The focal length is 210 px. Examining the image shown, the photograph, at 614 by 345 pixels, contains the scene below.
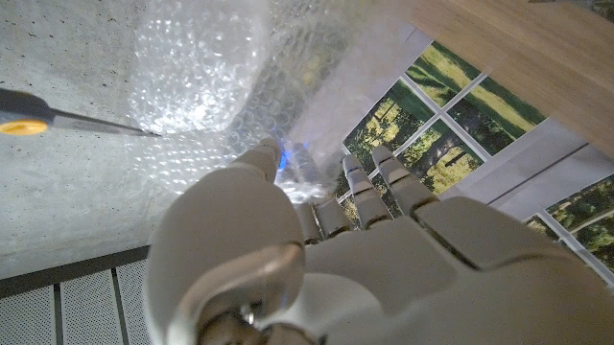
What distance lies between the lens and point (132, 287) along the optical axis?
1.18m

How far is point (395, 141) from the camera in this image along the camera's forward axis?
48.1 centimetres

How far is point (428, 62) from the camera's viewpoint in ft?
1.44

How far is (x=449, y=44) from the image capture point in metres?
0.39

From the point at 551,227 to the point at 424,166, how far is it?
0.20 metres

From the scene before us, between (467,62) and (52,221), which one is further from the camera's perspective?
(52,221)

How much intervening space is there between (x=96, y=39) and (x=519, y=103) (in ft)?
3.13

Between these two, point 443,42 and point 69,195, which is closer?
point 443,42

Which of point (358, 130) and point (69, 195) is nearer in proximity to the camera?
point (358, 130)

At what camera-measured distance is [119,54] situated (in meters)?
0.60

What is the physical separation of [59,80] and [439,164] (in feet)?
3.18

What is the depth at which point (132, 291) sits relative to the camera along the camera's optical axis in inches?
45.84

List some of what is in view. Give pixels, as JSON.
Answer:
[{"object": "scissors", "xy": [82, 121]}, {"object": "bubble wrap", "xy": [206, 67]}]

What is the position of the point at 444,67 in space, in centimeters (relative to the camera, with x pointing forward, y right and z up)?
(42.1, 28.2, 20.1)

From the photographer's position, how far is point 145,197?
1049 mm

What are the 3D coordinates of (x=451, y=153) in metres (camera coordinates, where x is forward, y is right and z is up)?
(0.415, 0.290, 0.043)

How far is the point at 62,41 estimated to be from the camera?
0.53 m

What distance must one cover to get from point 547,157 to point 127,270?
1709mm
